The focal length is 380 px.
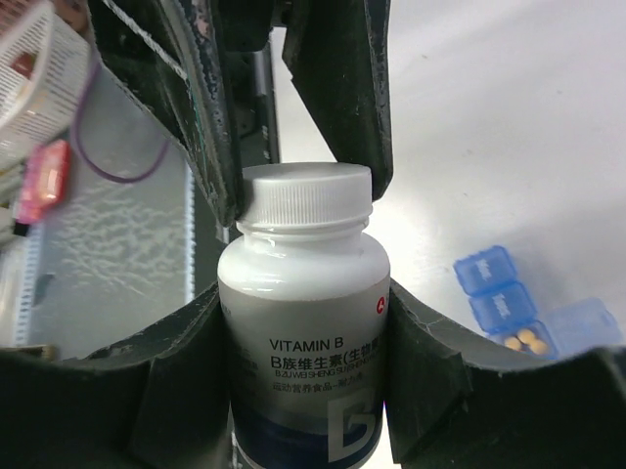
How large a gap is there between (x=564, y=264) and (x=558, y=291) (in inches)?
0.82

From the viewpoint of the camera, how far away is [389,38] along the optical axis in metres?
0.401

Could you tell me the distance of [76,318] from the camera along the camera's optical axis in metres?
0.531

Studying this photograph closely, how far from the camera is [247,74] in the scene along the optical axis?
47.0cm

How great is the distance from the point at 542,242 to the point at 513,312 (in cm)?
6.3

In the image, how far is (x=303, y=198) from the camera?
8.9 centimetres

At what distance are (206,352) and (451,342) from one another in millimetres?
59

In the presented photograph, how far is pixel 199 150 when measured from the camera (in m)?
0.098

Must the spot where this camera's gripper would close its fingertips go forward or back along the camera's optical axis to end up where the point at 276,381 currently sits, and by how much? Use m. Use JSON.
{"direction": "back", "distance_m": 0.052}

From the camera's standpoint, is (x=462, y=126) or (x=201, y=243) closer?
(x=462, y=126)

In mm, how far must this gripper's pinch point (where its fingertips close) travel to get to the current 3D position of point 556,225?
230

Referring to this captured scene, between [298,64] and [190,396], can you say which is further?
[298,64]

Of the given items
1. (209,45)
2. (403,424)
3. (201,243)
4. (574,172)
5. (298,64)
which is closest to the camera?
(209,45)

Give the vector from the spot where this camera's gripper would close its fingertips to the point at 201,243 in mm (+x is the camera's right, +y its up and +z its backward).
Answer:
(-131, 7, -302)

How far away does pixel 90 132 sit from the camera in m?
0.644

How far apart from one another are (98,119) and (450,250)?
615 millimetres

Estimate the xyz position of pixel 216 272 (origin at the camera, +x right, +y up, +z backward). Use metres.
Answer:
(-0.108, -0.041, -0.429)

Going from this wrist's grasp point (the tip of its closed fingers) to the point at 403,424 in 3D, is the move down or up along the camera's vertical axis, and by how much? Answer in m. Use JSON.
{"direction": "down", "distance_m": 0.034}

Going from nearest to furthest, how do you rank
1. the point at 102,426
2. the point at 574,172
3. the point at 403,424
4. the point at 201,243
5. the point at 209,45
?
the point at 102,426 → the point at 209,45 → the point at 403,424 → the point at 574,172 → the point at 201,243

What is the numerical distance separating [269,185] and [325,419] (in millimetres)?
63

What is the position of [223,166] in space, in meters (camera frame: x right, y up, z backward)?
(-0.020, 0.016, -0.087)

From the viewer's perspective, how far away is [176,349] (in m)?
0.077

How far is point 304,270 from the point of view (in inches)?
3.60

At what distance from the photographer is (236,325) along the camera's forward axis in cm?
10.0

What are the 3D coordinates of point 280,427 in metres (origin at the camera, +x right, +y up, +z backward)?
(-0.009, -0.051, -0.101)

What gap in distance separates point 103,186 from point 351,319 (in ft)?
1.968

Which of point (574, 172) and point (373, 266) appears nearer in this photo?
point (373, 266)
